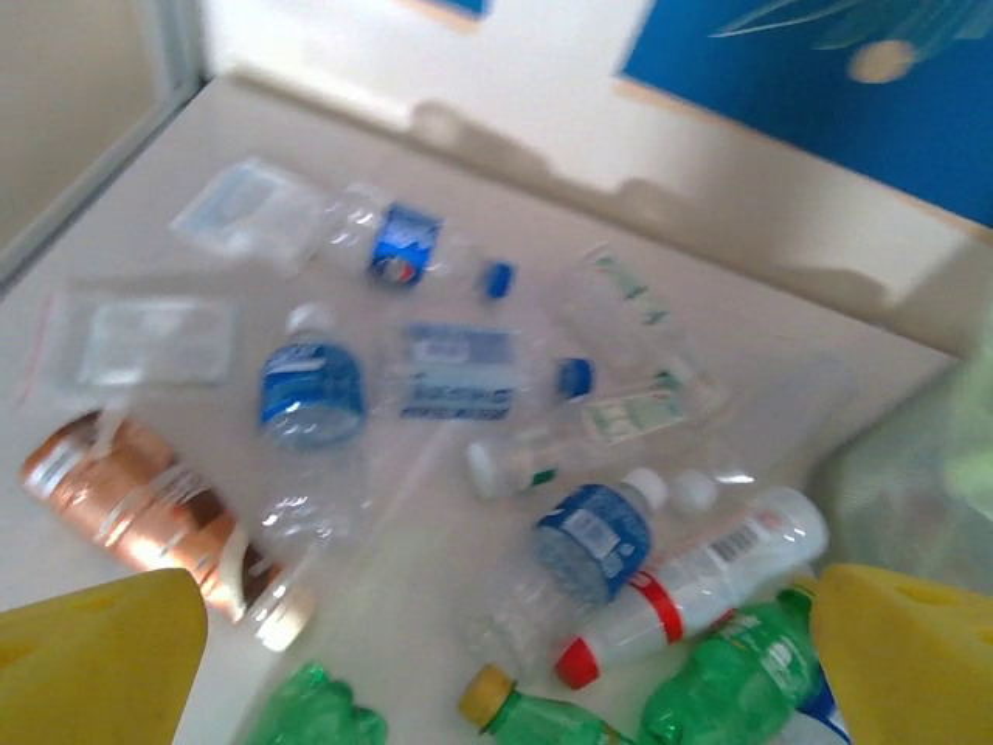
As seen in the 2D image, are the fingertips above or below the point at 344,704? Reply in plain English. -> In the 2D image, the fingertips are above the point at 344,704.
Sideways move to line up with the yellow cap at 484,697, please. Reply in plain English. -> Roughly 0.9 cm to the left.
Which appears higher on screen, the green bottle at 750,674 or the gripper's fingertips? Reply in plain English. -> In the camera image, the gripper's fingertips appear higher than the green bottle at 750,674.
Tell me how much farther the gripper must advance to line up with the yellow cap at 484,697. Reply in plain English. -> 14.2 cm ahead.
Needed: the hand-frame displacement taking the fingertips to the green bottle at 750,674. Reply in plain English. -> Shift 14.2 cm to the right, 23.5 cm down and 17.0 cm forward.
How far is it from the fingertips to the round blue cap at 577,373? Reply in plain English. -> The gap is 36.3 cm.
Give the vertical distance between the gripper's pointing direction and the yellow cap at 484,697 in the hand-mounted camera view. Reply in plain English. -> About 21.8 cm down.
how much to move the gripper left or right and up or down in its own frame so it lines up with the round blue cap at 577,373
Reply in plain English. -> The sideways and vertical offset from the gripper's axis to the round blue cap at 577,373 is 5.5 cm to the right and 12.4 cm down.
